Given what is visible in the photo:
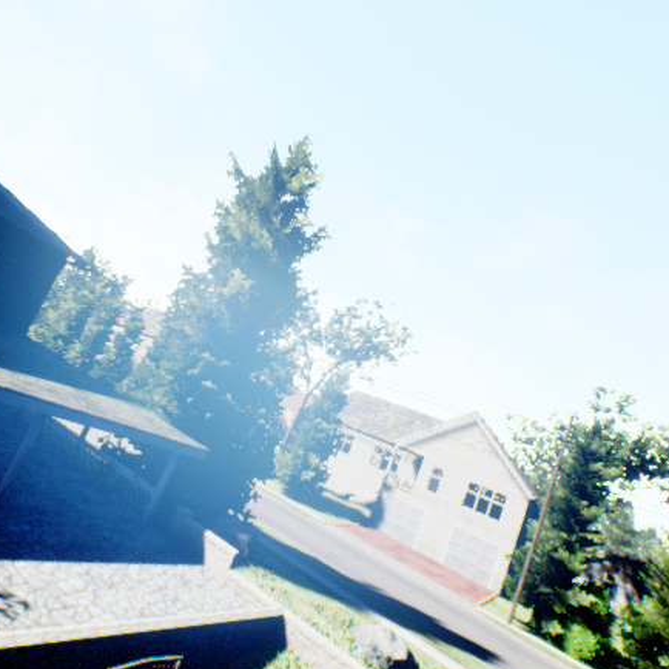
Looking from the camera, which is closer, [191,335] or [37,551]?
[37,551]

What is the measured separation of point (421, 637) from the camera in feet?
59.0

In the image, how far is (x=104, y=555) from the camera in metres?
11.9

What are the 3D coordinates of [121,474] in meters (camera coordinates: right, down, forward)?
(-7.72, 5.03, 17.11)

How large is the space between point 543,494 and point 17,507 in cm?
2862

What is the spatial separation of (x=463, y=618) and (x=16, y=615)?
22.1 m

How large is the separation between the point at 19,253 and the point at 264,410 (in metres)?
29.0

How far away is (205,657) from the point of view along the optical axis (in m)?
10.8

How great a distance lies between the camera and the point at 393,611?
64.6 feet

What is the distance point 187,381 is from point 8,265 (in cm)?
725

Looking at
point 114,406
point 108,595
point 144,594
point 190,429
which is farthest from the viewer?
point 190,429

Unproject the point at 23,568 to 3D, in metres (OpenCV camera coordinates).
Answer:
(-6.32, 4.75, 9.48)

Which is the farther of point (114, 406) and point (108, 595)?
point (114, 406)

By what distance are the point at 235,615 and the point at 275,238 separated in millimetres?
11828

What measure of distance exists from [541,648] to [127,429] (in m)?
24.0

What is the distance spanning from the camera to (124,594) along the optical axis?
1052cm

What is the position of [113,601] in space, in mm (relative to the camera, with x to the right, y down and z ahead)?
(-4631, 5571, 9969)

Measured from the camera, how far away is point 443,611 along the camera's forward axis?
2435cm

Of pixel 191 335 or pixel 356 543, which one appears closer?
pixel 191 335

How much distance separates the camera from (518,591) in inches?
1132

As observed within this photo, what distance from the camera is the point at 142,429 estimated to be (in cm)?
1401

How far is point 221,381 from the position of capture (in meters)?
19.0

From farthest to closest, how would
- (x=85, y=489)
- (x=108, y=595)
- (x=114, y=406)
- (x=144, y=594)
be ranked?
(x=85, y=489) → (x=114, y=406) → (x=144, y=594) → (x=108, y=595)
